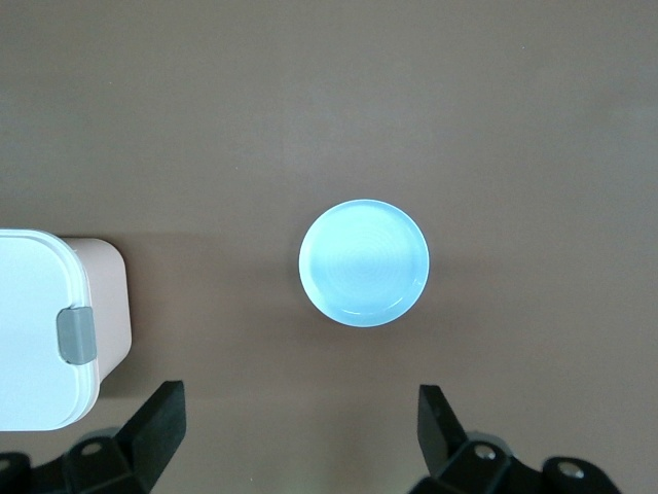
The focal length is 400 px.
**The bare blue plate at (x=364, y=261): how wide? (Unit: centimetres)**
Close to 18.5cm.

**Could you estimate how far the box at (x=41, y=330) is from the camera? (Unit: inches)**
Approximately 17.3in.

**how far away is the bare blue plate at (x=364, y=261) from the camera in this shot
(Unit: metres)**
That's 0.579m.

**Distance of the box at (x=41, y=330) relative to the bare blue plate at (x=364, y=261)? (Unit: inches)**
Just about 15.9in.

